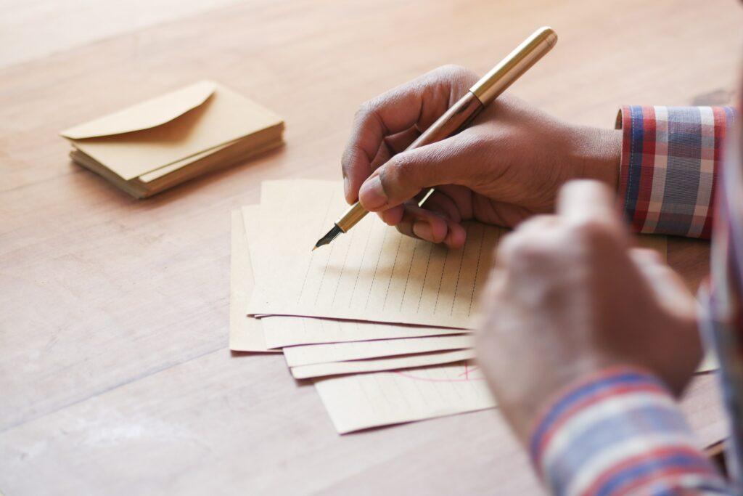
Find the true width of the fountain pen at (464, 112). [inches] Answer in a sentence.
To fit around the fountain pen at (464, 112), the fingers should spread 0.4 inches.
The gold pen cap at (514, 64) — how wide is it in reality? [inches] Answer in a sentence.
A grasp on the gold pen cap at (514, 64) requires a jaw opening of about 0.4 inches.
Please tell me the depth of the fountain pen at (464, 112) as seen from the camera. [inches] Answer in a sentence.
From the lens, the fountain pen at (464, 112) is about 22.5 inches away.
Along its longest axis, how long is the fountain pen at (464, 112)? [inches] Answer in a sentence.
Measured along its longest side, the fountain pen at (464, 112) is about 5.9 inches.
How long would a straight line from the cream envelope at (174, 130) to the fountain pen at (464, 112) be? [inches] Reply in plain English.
Straight-line distance, the cream envelope at (174, 130) to the fountain pen at (464, 112): 6.4 inches.
